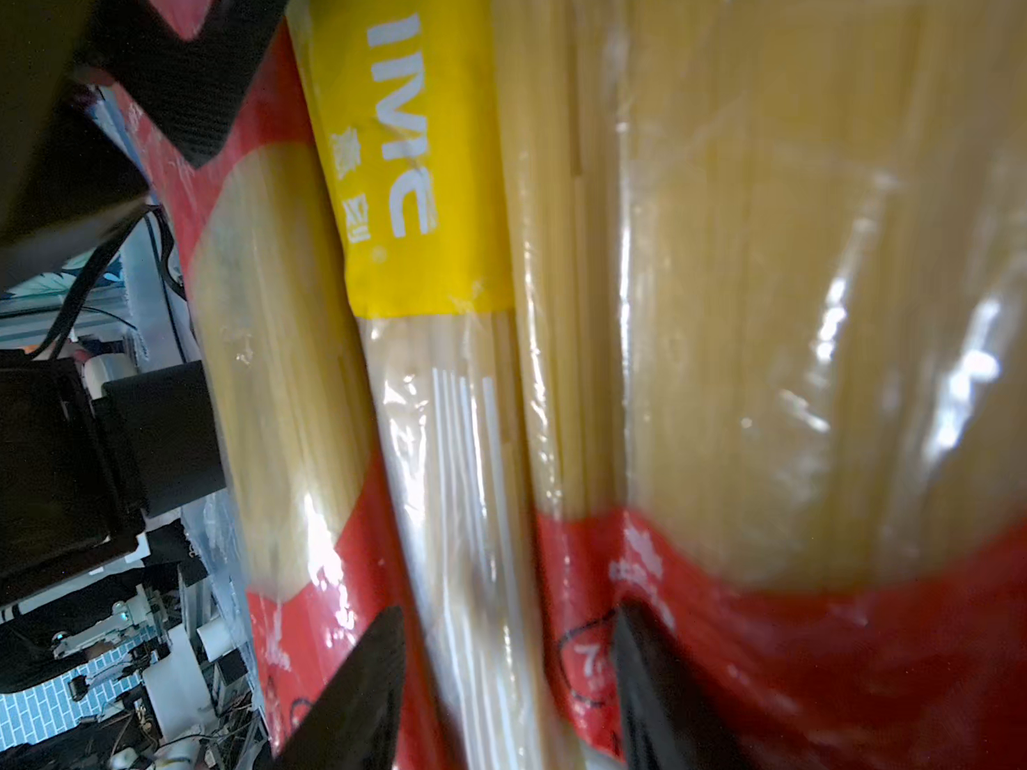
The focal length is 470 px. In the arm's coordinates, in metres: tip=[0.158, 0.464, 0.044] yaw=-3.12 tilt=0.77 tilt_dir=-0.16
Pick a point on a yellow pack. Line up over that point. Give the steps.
Yellow pack: at (388, 22)
Where the gripper would land: (497, 634)
Gap right in the picture ≈ -0.030 m
Gap up in the picture ≈ 0.105 m
Picture right, in the arm's axes = (cos(yaw), sin(yaw)) = (cos(-3.12), sin(-3.12)) = (-1.000, -0.022)
Picture up, in the arm's axes = (-sin(yaw), cos(yaw)) = (0.022, -1.000)
Move = gap right · picture right + gap up · picture up = -0.030 · (-1.000, -0.022) + 0.105 · (0.022, -1.000) = (0.032, -0.104) m
Target = tip + move = (0.158, 0.464) + (0.032, -0.104) = (0.190, 0.360) m
Distance to move = √(0.032² + (-0.104)²) = 0.109 m
Lined up before moving (within 0.02 m)? 0.109 ≥ 0.02, so no
